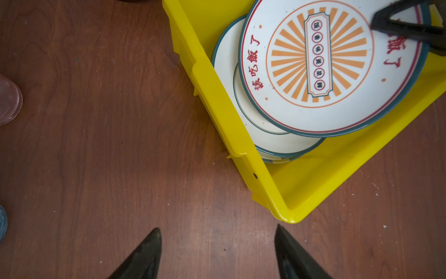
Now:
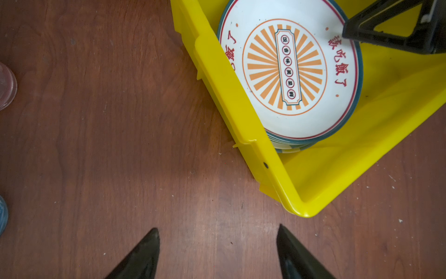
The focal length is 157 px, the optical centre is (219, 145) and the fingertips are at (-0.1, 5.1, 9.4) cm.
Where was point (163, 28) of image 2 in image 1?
[161, 48]
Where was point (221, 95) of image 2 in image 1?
[215, 114]
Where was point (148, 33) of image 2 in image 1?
[148, 53]
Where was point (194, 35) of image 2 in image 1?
[191, 61]
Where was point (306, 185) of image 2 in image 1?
[293, 193]
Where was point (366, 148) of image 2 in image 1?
[346, 158]
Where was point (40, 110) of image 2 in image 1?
[43, 123]
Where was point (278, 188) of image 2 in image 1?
[266, 196]
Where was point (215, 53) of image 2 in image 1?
[210, 78]
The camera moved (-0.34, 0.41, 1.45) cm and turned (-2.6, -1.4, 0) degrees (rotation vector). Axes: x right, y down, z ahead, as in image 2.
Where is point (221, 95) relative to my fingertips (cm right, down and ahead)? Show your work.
In image 1: (215, 114)
Lens distortion: small, but non-square pixels can throw off triangulation
Depth by eye ≈ 12.5 cm
Right of the camera ≈ 0.2 cm
Down from the camera ≈ -3.7 cm
From the fingertips = (right, down, depth) − fingertips = (0.2, -3.7, 12.5) − (-0.1, 5.1, 9.4) = (0.3, -8.8, 3.1) cm
Would closing now pinch that exact spot? no
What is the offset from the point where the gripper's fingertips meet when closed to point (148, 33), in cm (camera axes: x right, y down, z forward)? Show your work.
In image 1: (148, 53)
Lens distortion: small, but non-square pixels can throw off triangulation
Depth by eye ≈ 21.1 cm
Right of the camera ≈ -9.5 cm
Down from the camera ≈ -14.1 cm
From the fingertips = (right, down, depth) − fingertips = (-9.5, -14.1, 21.1) − (-0.1, 5.1, 9.4) = (-9.4, -19.2, 11.7) cm
Would closing now pinch that exact spot? no
